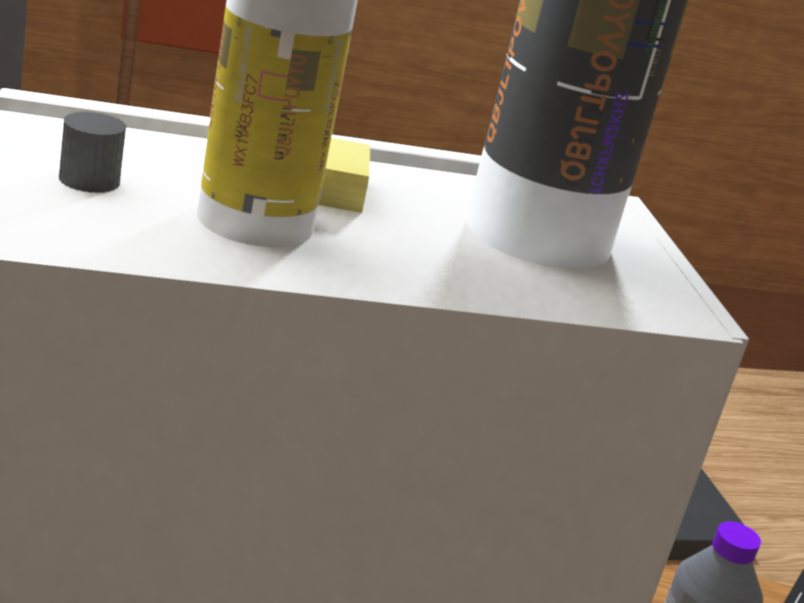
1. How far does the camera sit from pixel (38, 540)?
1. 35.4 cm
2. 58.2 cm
2
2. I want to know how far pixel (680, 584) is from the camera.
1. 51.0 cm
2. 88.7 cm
2
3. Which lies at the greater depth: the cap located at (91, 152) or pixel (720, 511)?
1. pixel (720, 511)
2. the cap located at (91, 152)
1
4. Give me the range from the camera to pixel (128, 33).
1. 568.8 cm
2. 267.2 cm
2
